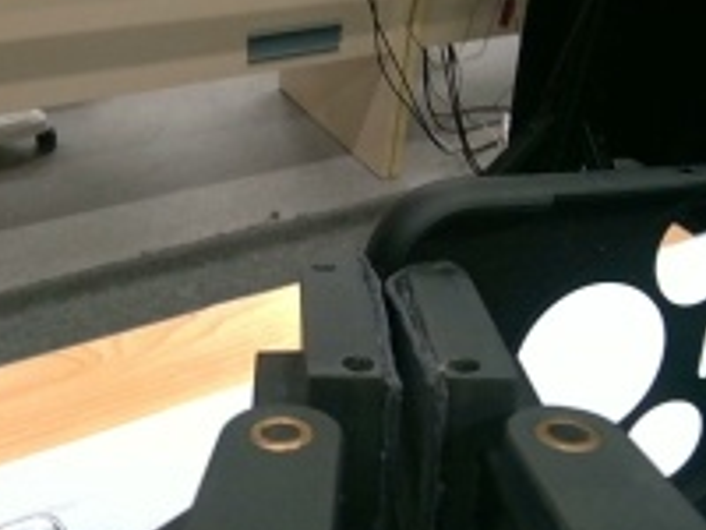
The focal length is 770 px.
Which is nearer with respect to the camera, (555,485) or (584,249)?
(555,485)

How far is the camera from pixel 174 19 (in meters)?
1.416

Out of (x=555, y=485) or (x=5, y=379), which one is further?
(x=5, y=379)

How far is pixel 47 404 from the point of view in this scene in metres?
0.461

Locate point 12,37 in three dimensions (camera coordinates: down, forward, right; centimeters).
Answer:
(-39.4, 128.2, -59.0)

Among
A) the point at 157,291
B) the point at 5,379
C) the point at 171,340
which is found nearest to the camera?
the point at 5,379

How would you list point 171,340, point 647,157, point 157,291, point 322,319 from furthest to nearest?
1. point 647,157
2. point 157,291
3. point 171,340
4. point 322,319

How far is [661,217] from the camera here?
118 millimetres

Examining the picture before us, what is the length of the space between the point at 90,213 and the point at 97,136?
0.360 m

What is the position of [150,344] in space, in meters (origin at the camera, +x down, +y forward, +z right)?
(0.054, 0.513, -0.139)

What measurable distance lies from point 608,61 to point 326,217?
66.2 cm

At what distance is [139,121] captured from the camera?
2.023m

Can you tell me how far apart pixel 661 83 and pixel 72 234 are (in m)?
1.264

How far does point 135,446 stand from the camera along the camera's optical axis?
418 mm

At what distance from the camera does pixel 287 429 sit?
72 mm

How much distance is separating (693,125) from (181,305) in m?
1.090

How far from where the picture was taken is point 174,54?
4.783ft

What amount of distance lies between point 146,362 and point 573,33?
123.0 cm

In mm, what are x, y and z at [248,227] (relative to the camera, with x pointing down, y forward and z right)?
(-81, 1675, -231)

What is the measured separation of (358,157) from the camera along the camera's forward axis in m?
1.966

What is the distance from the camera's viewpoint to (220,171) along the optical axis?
72.98 inches

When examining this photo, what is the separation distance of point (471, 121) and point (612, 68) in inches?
20.38

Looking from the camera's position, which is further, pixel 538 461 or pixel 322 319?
pixel 322 319
